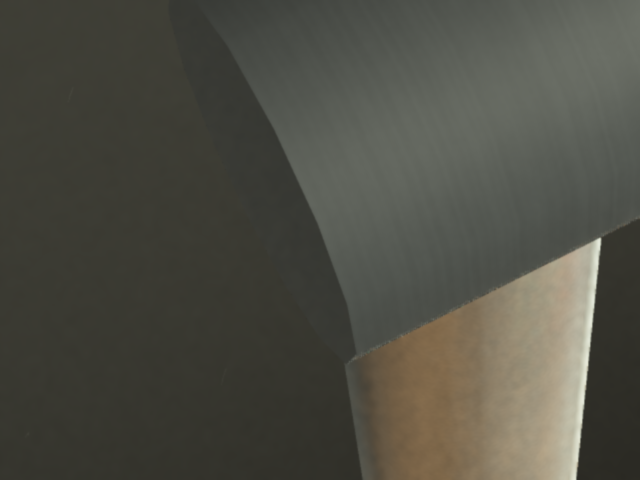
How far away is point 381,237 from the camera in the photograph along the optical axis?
25.4 centimetres

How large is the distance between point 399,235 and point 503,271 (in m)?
0.022

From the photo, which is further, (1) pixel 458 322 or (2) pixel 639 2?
(1) pixel 458 322

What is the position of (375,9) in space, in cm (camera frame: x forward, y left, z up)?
(25.4, -0.8, 3.1)

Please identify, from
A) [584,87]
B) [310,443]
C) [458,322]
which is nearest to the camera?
[584,87]

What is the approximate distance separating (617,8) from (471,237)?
3.7cm

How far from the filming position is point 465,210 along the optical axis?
25.7cm

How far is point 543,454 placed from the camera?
36.2 centimetres

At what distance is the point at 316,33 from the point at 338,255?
0.030m

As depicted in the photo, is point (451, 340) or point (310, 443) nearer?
point (451, 340)

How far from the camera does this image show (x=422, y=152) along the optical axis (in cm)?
25.2

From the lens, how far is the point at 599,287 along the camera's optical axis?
175.2 cm

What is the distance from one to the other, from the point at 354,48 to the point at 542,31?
26 millimetres

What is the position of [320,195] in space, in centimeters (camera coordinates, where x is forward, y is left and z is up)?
(24.9, 0.0, 0.6)

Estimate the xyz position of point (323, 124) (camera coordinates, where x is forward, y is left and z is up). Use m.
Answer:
(0.249, 0.000, 0.015)

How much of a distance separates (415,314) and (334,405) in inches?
57.15

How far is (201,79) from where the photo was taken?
28.8 cm

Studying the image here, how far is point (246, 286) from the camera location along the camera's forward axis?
1756 millimetres

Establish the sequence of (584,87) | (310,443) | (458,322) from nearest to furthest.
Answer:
(584,87), (458,322), (310,443)

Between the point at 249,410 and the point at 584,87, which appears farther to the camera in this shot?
the point at 249,410

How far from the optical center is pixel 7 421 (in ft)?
5.611

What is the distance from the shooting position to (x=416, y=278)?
0.260 metres
